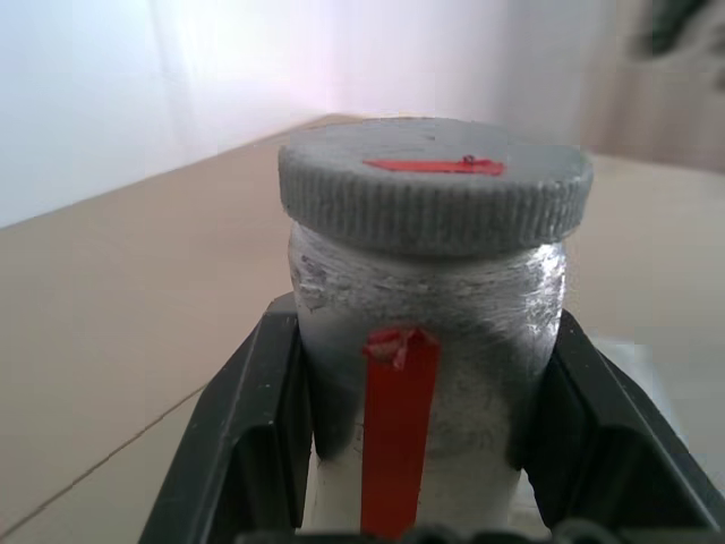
**Question:** Can you see whether the point at 406,499 or the point at 683,124 is farther from the camera?
**Answer:** The point at 683,124, by depth.

**Question:** Need depth of the point at 326,292 from the camera.
**Answer:** 0.062 m from the camera.

**Question:** how far is the point at 441,383 from the point at 356,377 in real life
**Answer:** Just about 0.012 m.

**Question:** depth of the point at 356,377
**Answer:** Looks like 0.064 m.

**Question:** The point at 340,337 is how far from the camera?
**Answer:** Around 0.063 m.

**Question:** please estimate depth for the point at 441,383
**Answer:** Roughly 0.061 m from the viewpoint.

**Question:** What's the depth of the point at 281,365 in this frame?
**Answer:** It's about 0.067 m away.

